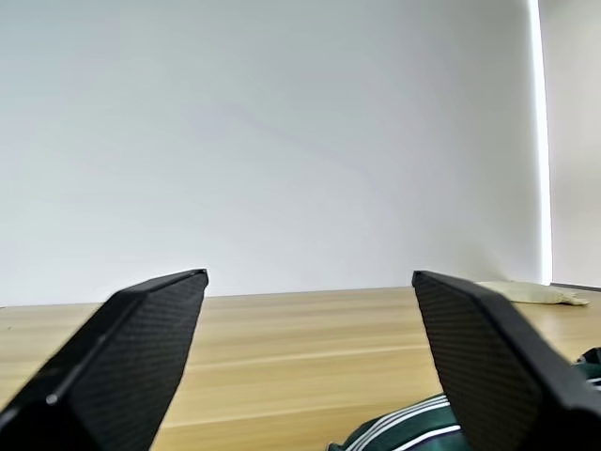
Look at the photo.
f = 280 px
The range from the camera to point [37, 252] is 0.605 m.
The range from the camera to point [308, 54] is 0.653 m.
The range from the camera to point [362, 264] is 0.738 m.
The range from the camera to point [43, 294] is 0.613 m.
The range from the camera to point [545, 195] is 0.829 m.
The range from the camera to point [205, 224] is 0.651 m.
